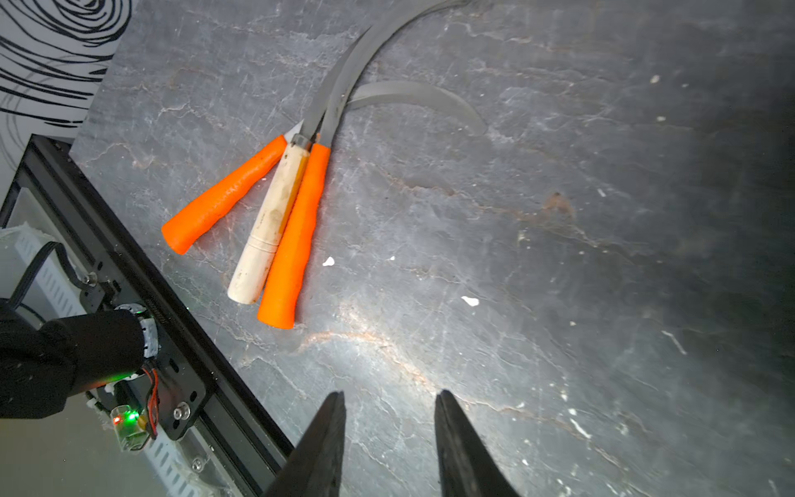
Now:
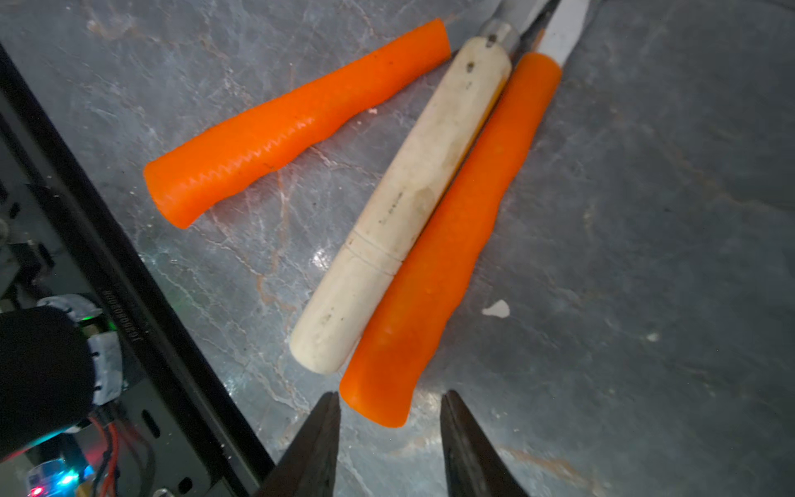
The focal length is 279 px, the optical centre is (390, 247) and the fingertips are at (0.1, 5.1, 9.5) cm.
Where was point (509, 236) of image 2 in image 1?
[328, 225]
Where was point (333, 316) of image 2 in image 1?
[242, 273]
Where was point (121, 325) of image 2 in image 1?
[156, 315]
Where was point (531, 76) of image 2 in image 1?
[315, 154]
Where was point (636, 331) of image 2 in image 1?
[385, 257]
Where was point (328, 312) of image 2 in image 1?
[240, 272]
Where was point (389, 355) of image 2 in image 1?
[276, 291]
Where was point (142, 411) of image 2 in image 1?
[169, 359]
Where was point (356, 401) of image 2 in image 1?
[266, 319]
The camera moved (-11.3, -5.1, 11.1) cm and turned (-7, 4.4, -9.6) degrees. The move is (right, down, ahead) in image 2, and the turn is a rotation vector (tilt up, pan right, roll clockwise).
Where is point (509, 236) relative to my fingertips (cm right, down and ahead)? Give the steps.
Same point in image 1: (328, 225)
Lens distortion: small
Without the rotation = (328, 225) rotated by (7, -4.4, 9.6) degrees = (311, 177)
Shift in x = 311 - 509 = -198 px
Pixels from centre = 311 - 390 = -79 px
Depth = (focal length * move right - pixels from centre * move ahead) / shift = (279 * (-11.3) - (-79) * 11.1) / (-198) = (-3152.7 - (-876.9)) / (-198) = -2275.8 / (-198) = 11.5 cm
Right of the camera = (x - centre x) * depth / focal length = (509 - 390) * 11.5 / 279 = 4.9 cm
Down from the camera = (y - centre y) * depth / focal length = (236 - 247) * 11.5 / 279 = -0.5 cm
Offset = (right, down, depth) - fingertips = (4.9, -0.5, 11.5) - (0.1, 5.1, 9.5) = (4.8, -5.6, 2.0) cm
Between the fingers? no
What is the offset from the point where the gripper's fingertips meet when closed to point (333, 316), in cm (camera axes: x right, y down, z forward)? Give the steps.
Same point in image 1: (242, 273)
Lens distortion: small
Without the rotation = (242, 273) rotated by (7, -4.4, 9.6) degrees = (214, 211)
Shift in x = 214 - 333 = -119 px
Pixels from centre = 214 - 390 = -176 px
Depth = (focal length * move right - pixels from centre * move ahead) / shift = (279 * (-11.3) - (-176) * 11.1) / (-119) = (-3152.7 - (-1953.6)) / (-119) = -1199.1 / (-119) = 10.1 cm
Right of the camera ≈ -2.1 cm
Down from the camera ≈ 2.3 cm
Offset = (right, down, depth) - fingertips = (-2.1, 2.3, 10.1) - (0.1, 5.1, 9.5) = (-2.2, -2.8, 0.6) cm
Between the fingers? no
